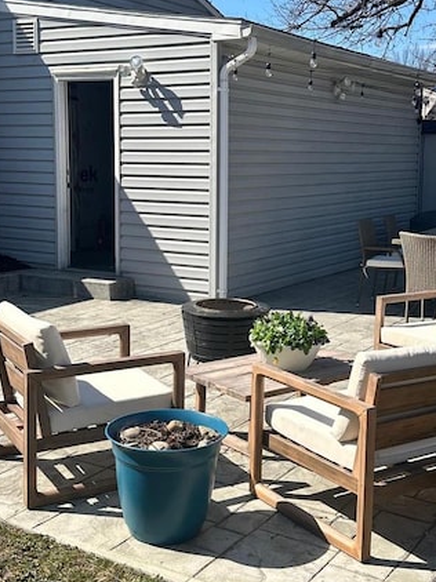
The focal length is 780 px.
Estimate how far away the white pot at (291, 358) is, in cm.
423.0
